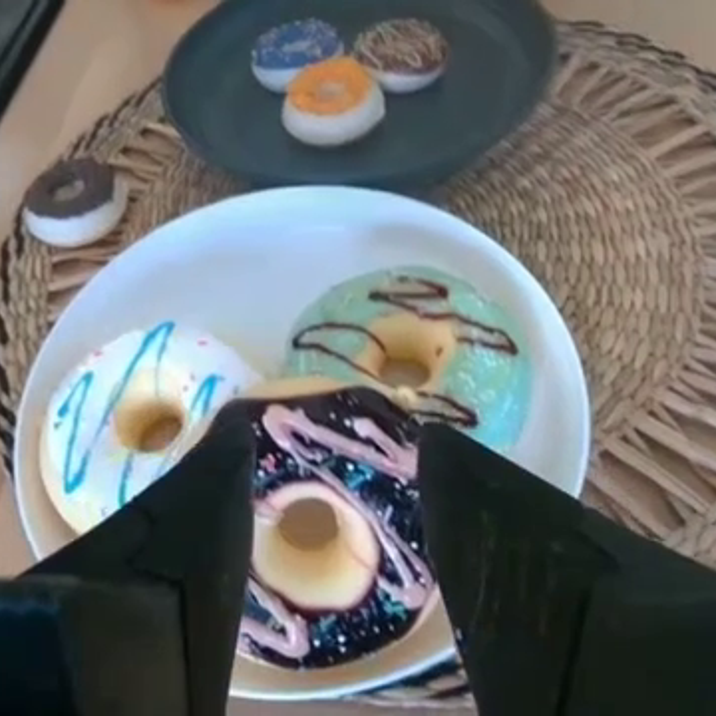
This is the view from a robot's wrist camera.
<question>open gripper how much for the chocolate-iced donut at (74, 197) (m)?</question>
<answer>0.047 m</answer>
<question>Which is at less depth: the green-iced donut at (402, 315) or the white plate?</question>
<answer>the green-iced donut</answer>
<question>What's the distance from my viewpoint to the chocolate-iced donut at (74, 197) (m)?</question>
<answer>0.302 m</answer>
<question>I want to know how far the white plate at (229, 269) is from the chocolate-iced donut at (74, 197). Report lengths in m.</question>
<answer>0.088 m</answer>
